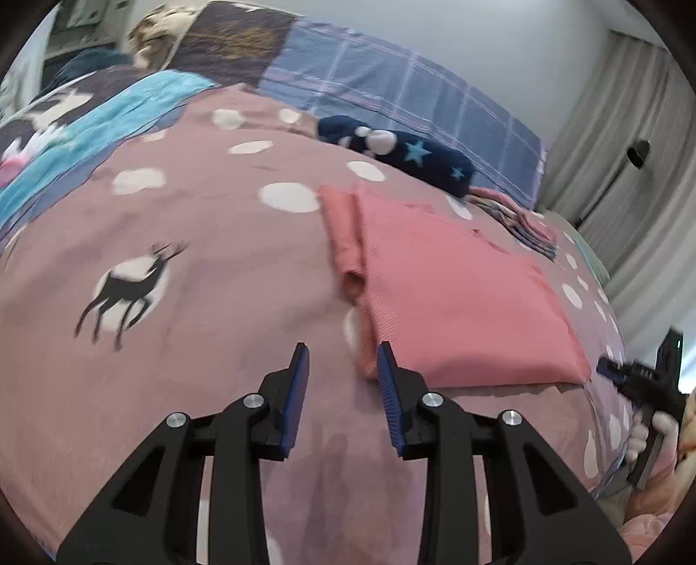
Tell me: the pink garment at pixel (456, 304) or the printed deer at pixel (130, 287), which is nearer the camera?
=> The printed deer
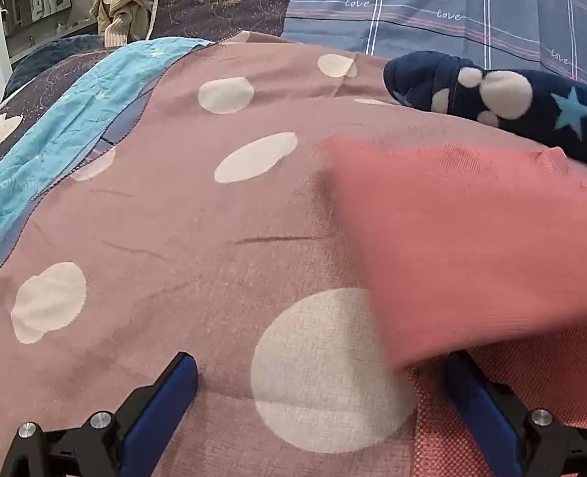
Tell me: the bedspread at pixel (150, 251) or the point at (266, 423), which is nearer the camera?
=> The point at (266, 423)
